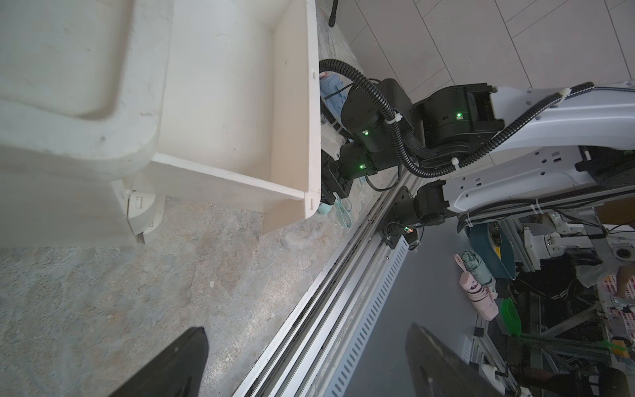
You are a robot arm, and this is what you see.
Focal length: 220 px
* **the point at (129, 108) distance from the metal rail at (330, 309):** 0.424 m
* **the metal rail at (330, 309) or the point at (68, 69) nearer camera:** the point at (68, 69)
* **closest between the point at (100, 275) and the point at (129, 108):** the point at (129, 108)
* **depth gap the point at (498, 255) vs the point at (296, 227):** 0.408 m
* **excess range of the point at (468, 29) relative to the point at (291, 44):** 0.333 m
* **real distance the point at (100, 275) to the point at (68, 69):** 0.254 m
* **measured distance the point at (498, 255) to the point at (296, 227):** 0.861 m
